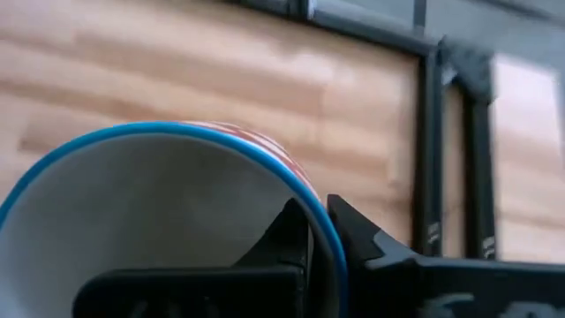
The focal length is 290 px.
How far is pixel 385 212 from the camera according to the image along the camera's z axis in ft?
0.864

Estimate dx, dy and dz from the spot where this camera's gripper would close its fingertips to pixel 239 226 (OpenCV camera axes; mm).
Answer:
(-31, 10, 14)

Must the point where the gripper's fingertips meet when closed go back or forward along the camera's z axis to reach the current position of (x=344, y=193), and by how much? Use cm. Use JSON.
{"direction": "forward", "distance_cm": 15.2}

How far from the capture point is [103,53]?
25.2 centimetres

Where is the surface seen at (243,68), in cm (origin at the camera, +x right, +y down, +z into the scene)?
(-4.3, -8.7, 27.4)

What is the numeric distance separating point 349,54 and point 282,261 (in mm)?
283

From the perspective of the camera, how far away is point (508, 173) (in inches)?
11.27

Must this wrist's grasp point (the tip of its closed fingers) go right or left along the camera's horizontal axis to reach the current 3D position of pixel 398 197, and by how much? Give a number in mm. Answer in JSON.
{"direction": "right", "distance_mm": 94}

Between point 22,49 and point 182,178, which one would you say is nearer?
point 182,178

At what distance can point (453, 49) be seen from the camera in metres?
0.304

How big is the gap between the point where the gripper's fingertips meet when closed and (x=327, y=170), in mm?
157

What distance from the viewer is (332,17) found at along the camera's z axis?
288mm

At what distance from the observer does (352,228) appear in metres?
0.077

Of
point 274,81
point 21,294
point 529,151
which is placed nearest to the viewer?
point 21,294

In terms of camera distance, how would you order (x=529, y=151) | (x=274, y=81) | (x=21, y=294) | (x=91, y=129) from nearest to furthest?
(x=21, y=294), (x=91, y=129), (x=274, y=81), (x=529, y=151)

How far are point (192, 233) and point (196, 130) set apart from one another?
63mm

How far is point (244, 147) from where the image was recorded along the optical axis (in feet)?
0.238

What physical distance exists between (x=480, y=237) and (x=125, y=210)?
282 millimetres

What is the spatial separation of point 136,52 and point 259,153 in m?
0.245

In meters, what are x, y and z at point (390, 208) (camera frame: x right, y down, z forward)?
(0.095, 0.044, 0.266)

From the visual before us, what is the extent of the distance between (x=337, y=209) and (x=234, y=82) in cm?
20.9

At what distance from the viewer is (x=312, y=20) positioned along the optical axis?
0.947ft

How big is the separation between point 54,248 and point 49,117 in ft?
0.614

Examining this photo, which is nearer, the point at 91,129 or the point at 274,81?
the point at 91,129

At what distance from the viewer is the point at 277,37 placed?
291mm

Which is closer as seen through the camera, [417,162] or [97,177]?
[97,177]

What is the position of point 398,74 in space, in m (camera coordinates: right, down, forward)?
(0.119, -0.092, 0.307)
